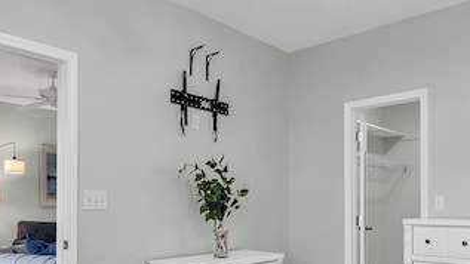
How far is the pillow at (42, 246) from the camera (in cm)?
402.3
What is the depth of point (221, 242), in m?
3.482
